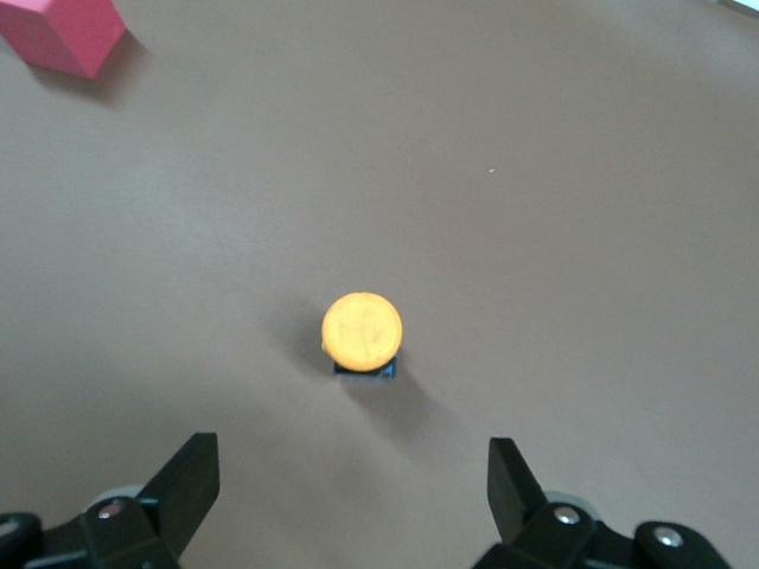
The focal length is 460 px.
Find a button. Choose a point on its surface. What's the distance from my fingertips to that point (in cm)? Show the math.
Where the fingertips would meet: at (354, 463), depth ≈ 16.4 cm
Button: at (362, 331), depth ≈ 21.4 cm
Ahead = object depth - fingertip depth = 21.4 - 16.4 = 5.0 cm
Right of the fingertips ≈ 0.1 cm
Down from the fingertips ≈ -4.3 cm
Total distance = sqrt(ahead^2 + right^2 + down^2) = sqrt(5.0^2 + 0.1^2 + (-4.3)^2) = 6.6 cm
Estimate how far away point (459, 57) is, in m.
0.374
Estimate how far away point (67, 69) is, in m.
0.347
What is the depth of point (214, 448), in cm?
14.7
